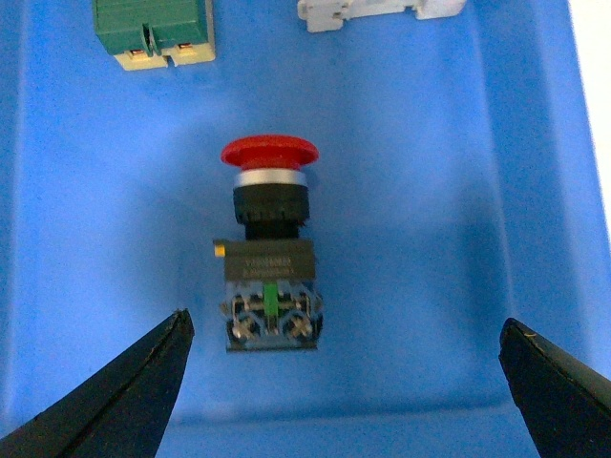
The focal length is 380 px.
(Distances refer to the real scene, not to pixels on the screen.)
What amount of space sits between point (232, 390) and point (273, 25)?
17.1 centimetres

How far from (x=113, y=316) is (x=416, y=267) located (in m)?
0.138

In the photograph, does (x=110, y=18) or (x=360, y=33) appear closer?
(x=110, y=18)

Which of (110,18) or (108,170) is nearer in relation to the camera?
(110,18)

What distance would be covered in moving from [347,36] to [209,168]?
93 millimetres

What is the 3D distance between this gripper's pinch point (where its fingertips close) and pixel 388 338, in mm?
73

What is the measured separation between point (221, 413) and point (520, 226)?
0.149 m

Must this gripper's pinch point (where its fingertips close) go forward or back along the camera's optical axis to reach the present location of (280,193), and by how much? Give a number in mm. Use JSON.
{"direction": "forward", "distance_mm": 40}

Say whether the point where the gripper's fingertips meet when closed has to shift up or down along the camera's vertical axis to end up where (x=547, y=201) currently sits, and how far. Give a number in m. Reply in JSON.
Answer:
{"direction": "up", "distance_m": 0.034}

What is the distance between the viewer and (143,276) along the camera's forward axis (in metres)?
0.172

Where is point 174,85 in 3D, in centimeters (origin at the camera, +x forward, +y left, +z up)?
(18.2, 6.3, 7.2)

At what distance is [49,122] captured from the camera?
0.181m

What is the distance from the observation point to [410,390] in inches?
6.36

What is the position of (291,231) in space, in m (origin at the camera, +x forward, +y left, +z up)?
(0.144, 0.005, 0.001)

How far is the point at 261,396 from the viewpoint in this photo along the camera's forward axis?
0.531ft

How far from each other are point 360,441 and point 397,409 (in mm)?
20

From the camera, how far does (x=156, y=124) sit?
7.08 inches

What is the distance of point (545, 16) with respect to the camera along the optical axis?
0.490ft

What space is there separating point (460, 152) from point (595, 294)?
0.079 metres

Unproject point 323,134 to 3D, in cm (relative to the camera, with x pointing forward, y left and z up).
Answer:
(17.7, -0.8, 4.7)

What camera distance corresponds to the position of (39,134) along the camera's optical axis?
0.180m

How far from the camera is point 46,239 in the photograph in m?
0.173

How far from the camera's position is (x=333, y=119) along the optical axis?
0.585 ft

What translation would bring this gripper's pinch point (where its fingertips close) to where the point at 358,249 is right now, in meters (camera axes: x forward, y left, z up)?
(0.069, -0.015, 0.015)
